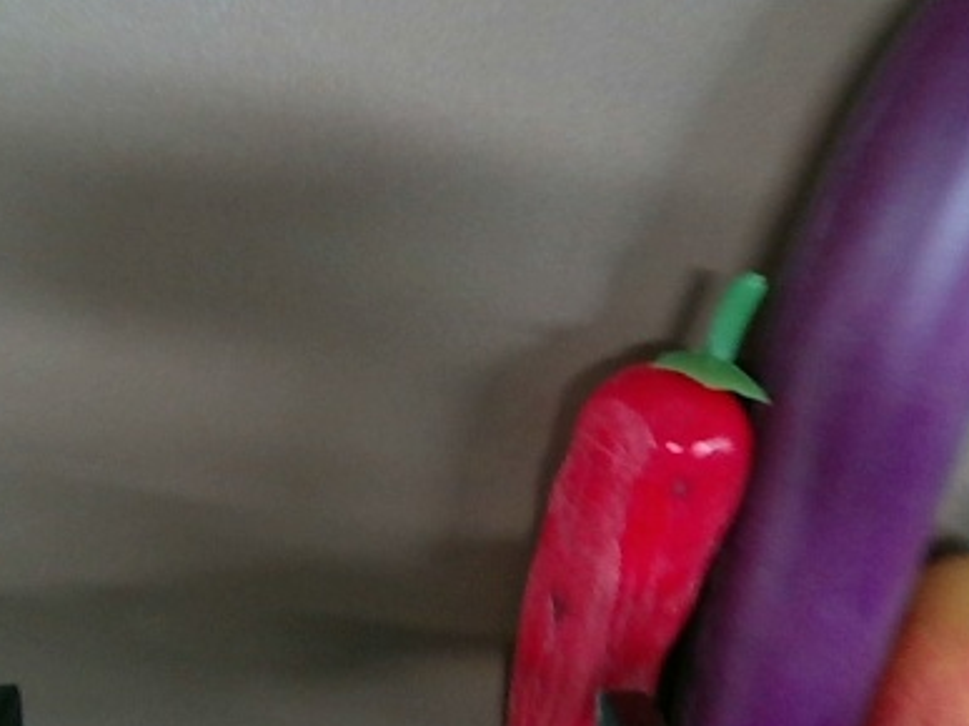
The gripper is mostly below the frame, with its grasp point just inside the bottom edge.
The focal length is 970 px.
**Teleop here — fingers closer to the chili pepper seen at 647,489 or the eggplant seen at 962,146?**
The chili pepper

